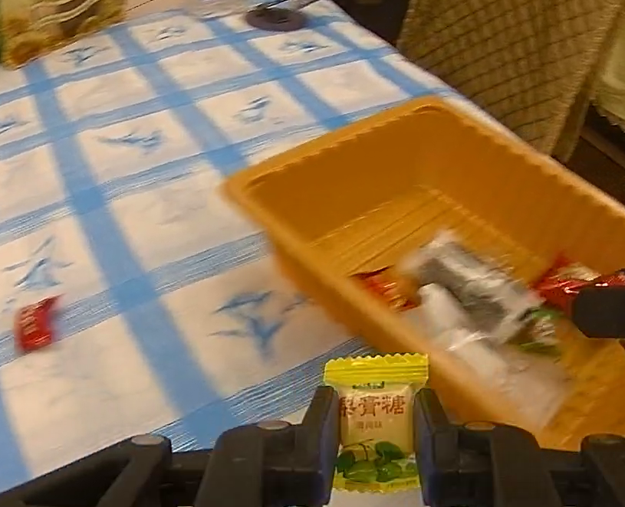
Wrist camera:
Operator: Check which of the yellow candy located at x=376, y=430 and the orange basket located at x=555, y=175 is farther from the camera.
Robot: My answer is the orange basket.
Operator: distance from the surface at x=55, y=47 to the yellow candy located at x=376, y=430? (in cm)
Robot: 65.8 cm or so.
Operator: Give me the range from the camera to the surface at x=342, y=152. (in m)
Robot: Maybe 0.390 m.
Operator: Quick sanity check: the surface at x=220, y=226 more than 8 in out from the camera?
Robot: Yep
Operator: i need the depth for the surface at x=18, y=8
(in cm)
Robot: Looks like 53.9 cm.
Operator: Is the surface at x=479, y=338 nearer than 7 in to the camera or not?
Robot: Nope
